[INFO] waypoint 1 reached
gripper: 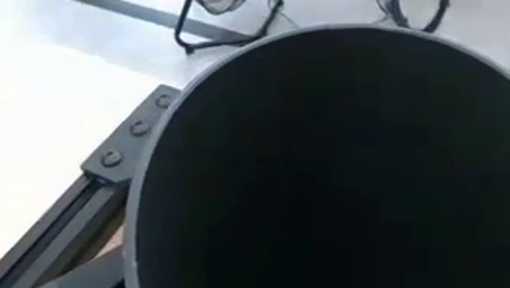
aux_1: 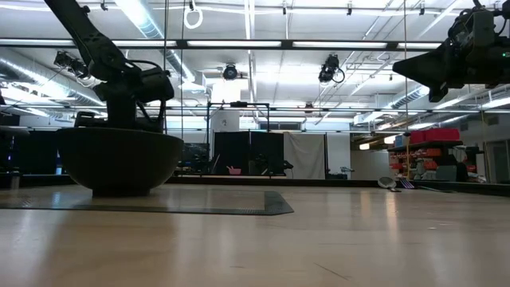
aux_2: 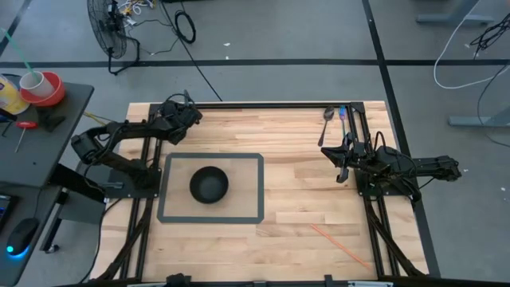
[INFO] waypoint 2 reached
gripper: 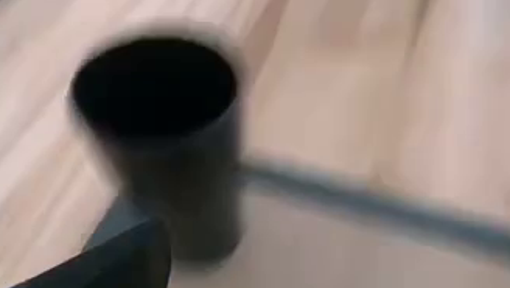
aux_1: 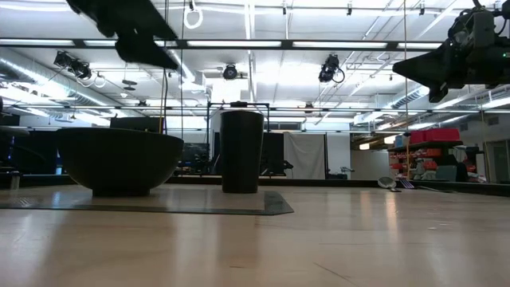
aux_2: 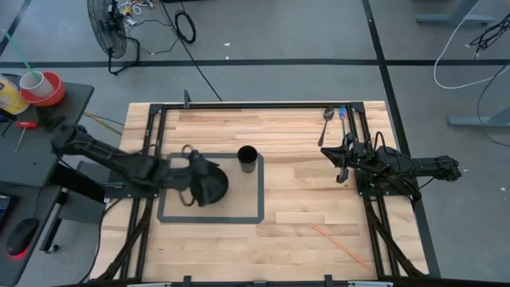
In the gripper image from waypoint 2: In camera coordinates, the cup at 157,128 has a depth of 29 cm.
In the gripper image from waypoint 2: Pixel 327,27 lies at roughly 47 cm from the camera.
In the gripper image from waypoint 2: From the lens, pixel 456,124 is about 38 cm away.
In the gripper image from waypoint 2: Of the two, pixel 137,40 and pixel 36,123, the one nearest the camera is pixel 137,40.
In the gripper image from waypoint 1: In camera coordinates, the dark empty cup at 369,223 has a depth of 13 cm.
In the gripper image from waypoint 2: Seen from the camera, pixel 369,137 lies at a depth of 38 cm.
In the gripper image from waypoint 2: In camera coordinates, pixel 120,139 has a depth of 28 cm.
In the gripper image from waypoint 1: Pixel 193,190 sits 10 cm from the camera.
